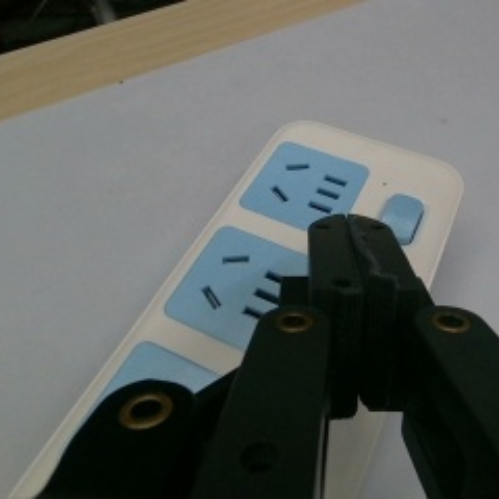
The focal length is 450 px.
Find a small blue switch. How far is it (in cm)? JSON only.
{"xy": [404, 217], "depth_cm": 14.1}
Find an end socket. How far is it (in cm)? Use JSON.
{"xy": [306, 188], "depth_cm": 14.9}
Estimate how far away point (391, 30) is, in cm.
25.4
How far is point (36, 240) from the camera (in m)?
0.175
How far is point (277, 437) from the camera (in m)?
0.053
